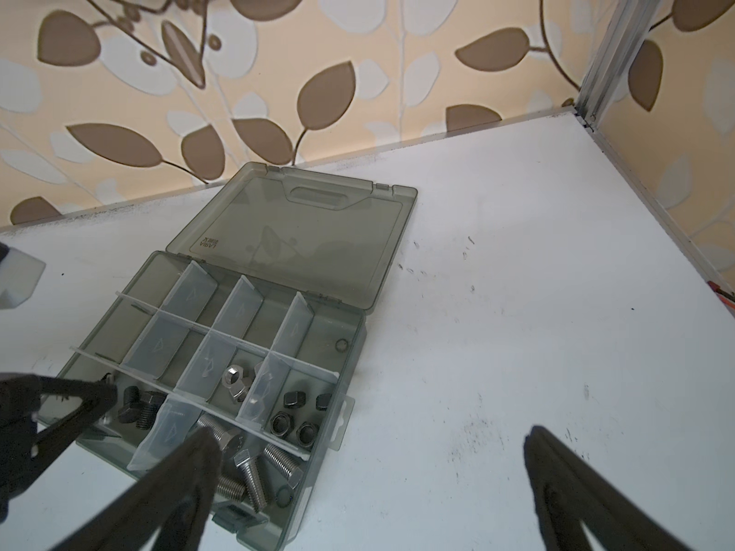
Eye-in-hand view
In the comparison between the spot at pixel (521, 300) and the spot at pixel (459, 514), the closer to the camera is the spot at pixel (459, 514).
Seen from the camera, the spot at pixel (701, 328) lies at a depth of 31 cm.
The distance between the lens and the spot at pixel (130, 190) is 56 cm.
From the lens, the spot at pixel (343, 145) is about 54 cm away.
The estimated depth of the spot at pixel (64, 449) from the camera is 21 cm.
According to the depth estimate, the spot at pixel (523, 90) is 49 cm from the camera.
